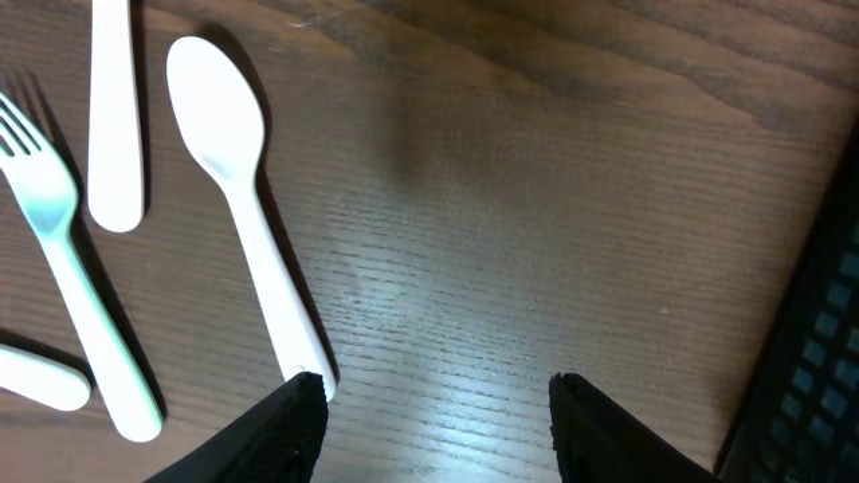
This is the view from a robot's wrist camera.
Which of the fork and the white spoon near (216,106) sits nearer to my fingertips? The white spoon.
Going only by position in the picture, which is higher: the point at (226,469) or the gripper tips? The gripper tips.
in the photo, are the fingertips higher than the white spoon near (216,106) No.
